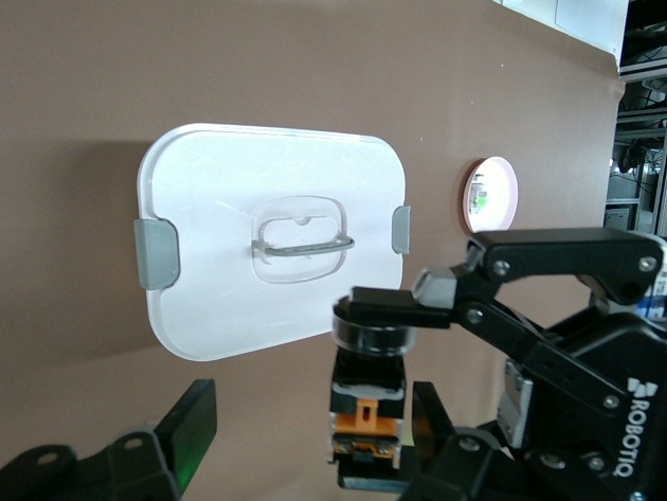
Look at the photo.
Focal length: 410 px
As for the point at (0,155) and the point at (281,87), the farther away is the point at (281,87).
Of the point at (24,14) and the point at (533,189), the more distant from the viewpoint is the point at (533,189).
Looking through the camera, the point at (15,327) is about 0.44 m away.
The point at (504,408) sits 0.15 m from the camera.
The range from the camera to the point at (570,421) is 0.13 m.
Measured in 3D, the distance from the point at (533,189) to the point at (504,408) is 0.98 m.
